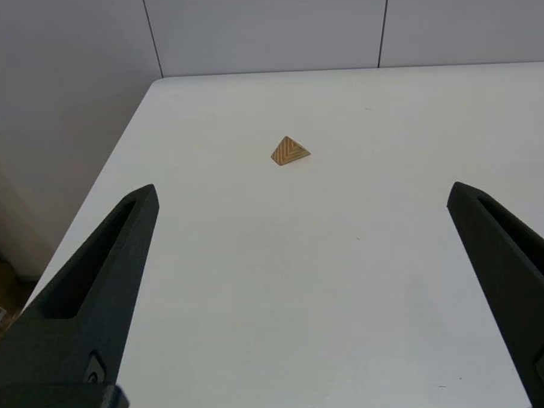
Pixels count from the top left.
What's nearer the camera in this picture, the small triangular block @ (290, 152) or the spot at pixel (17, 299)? small triangular block @ (290, 152)
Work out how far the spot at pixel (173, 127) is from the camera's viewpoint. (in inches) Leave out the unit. 22.8
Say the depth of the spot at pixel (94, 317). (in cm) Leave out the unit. 7.7
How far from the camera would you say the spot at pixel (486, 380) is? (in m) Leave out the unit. 0.278
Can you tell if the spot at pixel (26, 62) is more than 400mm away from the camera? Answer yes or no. Yes.
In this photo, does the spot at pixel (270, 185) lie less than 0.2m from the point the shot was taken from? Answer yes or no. No.
